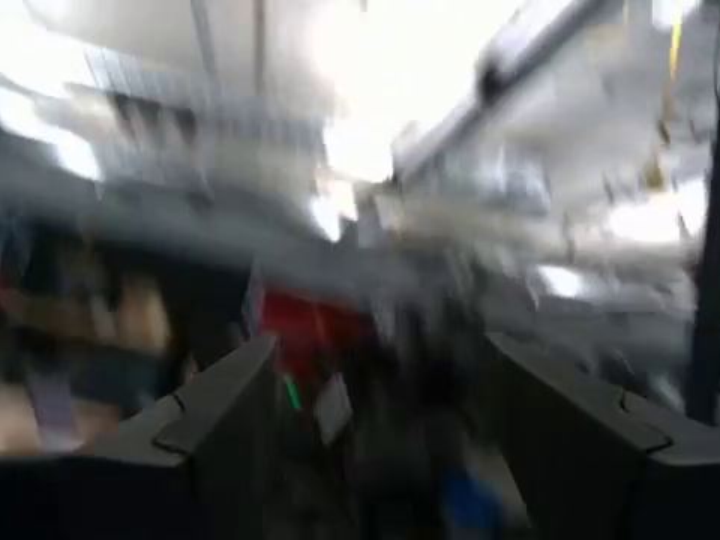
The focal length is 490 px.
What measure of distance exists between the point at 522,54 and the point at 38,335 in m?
4.211

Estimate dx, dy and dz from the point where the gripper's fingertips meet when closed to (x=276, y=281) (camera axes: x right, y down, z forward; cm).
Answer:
(-79.7, 8.6, 446.5)

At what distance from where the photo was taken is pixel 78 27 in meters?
3.256

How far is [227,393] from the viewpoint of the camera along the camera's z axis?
0.074 m

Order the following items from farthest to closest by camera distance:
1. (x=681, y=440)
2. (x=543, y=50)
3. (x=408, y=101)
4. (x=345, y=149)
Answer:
(x=345, y=149), (x=408, y=101), (x=543, y=50), (x=681, y=440)

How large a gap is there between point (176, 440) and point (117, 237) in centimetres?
502.0

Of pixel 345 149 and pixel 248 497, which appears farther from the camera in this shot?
pixel 345 149

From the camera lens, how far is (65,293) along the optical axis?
13.723 feet

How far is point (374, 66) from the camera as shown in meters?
3.036

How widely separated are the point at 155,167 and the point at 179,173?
21.8cm

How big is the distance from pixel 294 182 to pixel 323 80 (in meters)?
1.323

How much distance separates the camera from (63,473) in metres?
0.035

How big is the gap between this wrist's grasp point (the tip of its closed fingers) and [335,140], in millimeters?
4004

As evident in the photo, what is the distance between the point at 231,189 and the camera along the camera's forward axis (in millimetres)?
4465

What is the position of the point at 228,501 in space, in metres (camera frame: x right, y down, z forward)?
(-0.020, 0.035, 0.071)

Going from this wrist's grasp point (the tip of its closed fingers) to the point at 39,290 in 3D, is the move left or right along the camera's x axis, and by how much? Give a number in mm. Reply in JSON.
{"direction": "left", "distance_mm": 2832}

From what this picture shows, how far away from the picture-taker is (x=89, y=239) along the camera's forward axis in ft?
14.555

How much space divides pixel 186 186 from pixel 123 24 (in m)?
1.547

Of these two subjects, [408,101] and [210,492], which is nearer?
[210,492]

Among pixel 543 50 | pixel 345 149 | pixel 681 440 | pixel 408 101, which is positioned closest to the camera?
pixel 681 440

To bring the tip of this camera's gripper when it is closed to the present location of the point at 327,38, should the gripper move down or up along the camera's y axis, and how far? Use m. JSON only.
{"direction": "up", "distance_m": 1.395}

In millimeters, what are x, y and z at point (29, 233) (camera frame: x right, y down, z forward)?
(-3035, -338, 4288)

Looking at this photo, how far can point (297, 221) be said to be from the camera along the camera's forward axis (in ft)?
14.848

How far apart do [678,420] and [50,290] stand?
4.952m

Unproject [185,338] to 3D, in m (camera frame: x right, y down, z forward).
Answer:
(-1.580, 0.616, 4.306)

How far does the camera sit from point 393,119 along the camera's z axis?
3.519m

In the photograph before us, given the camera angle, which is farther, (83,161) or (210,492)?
(83,161)
